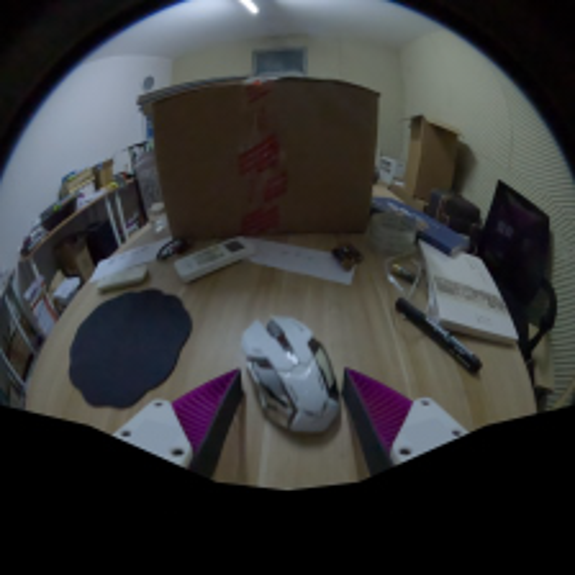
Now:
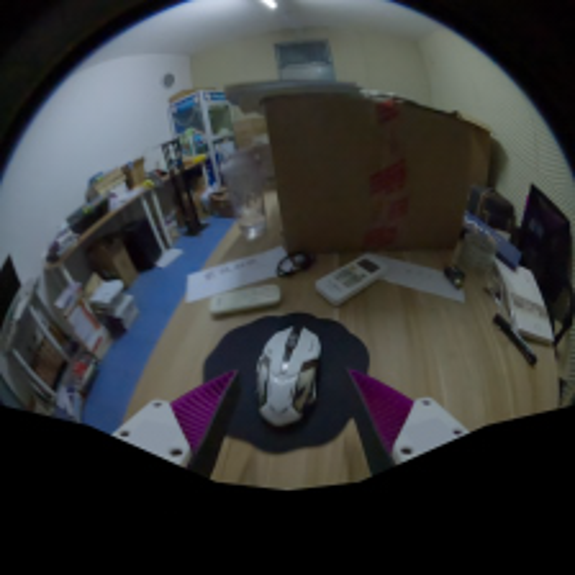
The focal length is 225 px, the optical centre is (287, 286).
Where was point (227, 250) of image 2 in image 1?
[134, 240]
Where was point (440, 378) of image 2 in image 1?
hidden
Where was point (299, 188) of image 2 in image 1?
[175, 176]
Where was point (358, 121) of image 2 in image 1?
[226, 106]
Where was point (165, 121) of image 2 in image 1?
[139, 125]
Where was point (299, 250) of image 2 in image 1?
[181, 236]
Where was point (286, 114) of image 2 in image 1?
[166, 112]
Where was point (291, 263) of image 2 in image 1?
[170, 247]
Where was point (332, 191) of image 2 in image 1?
[203, 175]
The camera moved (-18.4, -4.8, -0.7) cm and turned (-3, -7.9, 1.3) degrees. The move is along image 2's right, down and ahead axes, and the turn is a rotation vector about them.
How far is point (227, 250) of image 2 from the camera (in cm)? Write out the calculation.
In image 1: (134, 240)
Lens distortion: too large to triangulate
Estimated depth: about 51.6 cm
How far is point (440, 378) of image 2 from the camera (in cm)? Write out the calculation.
In image 1: hidden, so can't triangulate
Estimated depth: about 22.1 cm
